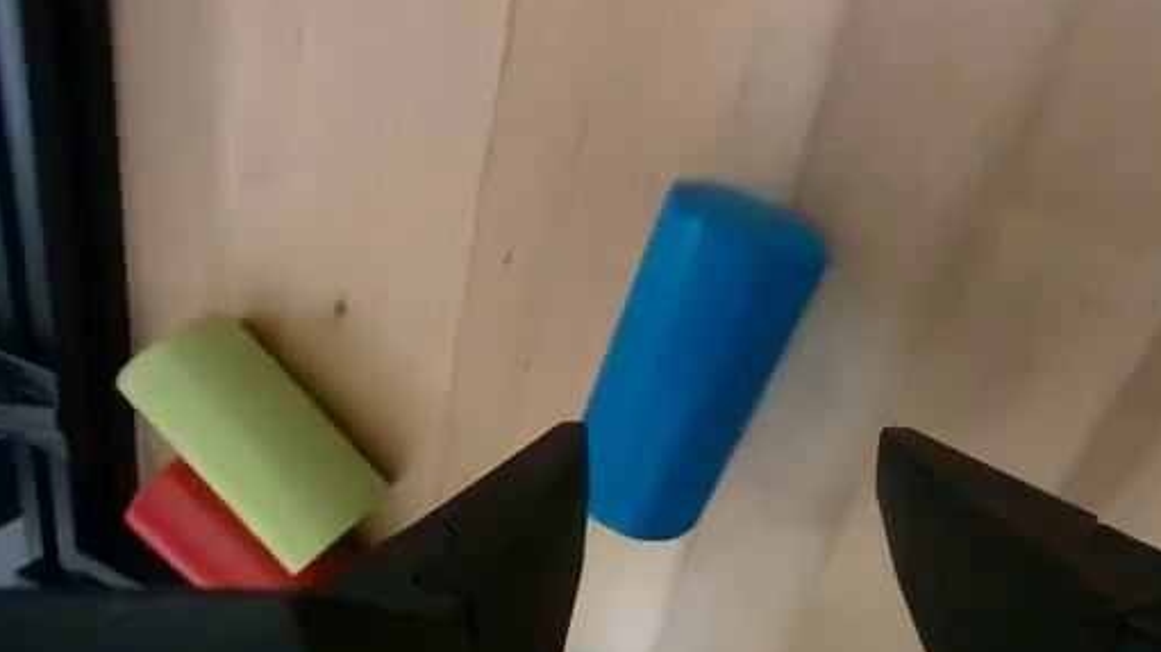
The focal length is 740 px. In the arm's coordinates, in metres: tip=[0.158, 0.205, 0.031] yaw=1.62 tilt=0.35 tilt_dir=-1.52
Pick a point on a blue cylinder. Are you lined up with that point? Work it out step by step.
Blue cylinder: at (698, 362)
Spot straight below the gripper: (749, 406)
Error right in the image ≈ -0.008 m
Error up in the image ≈ 0.008 m
Image right, in the arm's axes = (cos(yaw), sin(yaw)) = (cos(1.62), sin(1.62)) = (-0.049, 0.999)
Image up, in the arm's axes = (-sin(yaw), cos(yaw)) = (-0.999, -0.049)
Move = error right × image right + error up × image up = -0.008 × (-0.049, 0.999) + 0.008 × (-0.999, -0.049) = (-0.008, -0.008) m
New position = tip + move = (0.158, 0.205) + (-0.008, -0.008) = (0.150, 0.197) m
Length of the move = √((-0.008)² + (-0.008)²) = 0.011 m
Lined up (within 0.02 m)? 0.011 < 0.02, so yes
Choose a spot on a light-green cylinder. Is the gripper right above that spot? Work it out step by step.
Light-green cylinder: at (257, 441)
Spot straight below the gripper: (749, 406)
Error right in the image ≈ -0.115 m
Error up in the image ≈ -0.026 m
Image right, in the arm's axes = (cos(yaw), sin(yaw)) = (cos(1.62), sin(1.62)) = (-0.049, 0.999)
Image up, in the arm's axes = (-sin(yaw), cos(yaw)) = (-0.999, -0.049)
Move = error right × image right + error up × image up = -0.115 × (-0.049, 0.999) + (-0.026) × (-0.999, -0.049) = (0.032, -0.114) m
New position = tip + move = (0.158, 0.205) + (0.032, -0.114) = (0.190, 0.091) m
Length of the move = √(0.032² + (-0.114)²) = 0.118 m
Lined up (within 0.02 m)? 0.118 ≥ 0.02, so no
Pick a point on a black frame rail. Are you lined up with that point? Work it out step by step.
Black frame rail: at (53, 260)
Spot straight below the gripper: (749, 406)
Error right in the image ≈ -0.173 m
Error up in the image ≈ 0.013 m
Image right, in the arm's axes = (cos(yaw), sin(yaw)) = (cos(1.62), sin(1.62)) = (-0.049, 0.999)
Image up, in the arm's axes = (-sin(yaw), cos(yaw)) = (-0.999, -0.049)
Move = error right × image right + error up × image up = -0.173 × (-0.049, 0.999) + 0.013 × (-0.999, -0.049) = (-0.005, -0.173) m
New position = tip + move = (0.158, 0.205) + (-0.005, -0.173) = (0.153, 0.032) m
Length of the move = √((-0.005)² + (-0.173)²) = 0.173 m
Lined up (within 0.02 m)? 0.173 ≥ 0.02, so no
